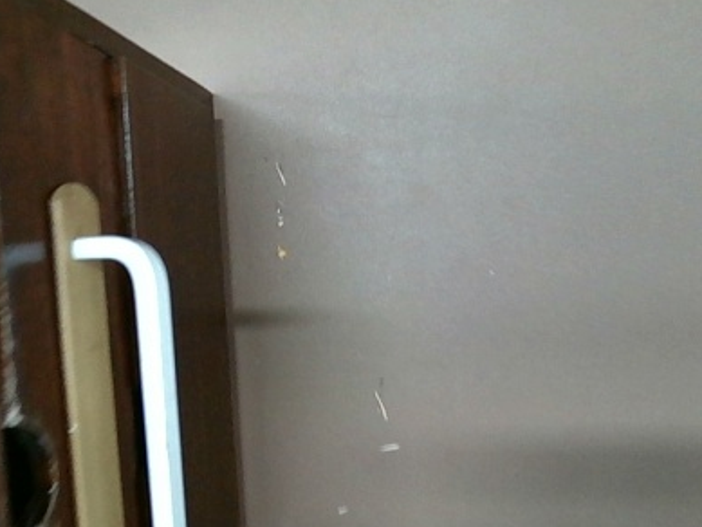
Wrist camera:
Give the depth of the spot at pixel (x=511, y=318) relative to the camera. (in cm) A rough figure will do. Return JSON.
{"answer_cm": 38}

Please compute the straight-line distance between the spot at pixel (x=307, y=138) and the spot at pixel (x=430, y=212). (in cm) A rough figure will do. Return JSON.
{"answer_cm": 8}

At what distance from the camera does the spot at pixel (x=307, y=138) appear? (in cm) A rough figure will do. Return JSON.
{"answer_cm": 40}

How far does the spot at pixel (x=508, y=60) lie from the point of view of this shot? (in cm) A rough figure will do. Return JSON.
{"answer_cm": 38}

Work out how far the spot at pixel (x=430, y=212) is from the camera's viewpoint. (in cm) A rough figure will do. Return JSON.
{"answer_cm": 39}

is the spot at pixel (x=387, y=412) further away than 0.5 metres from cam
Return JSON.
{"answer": false}

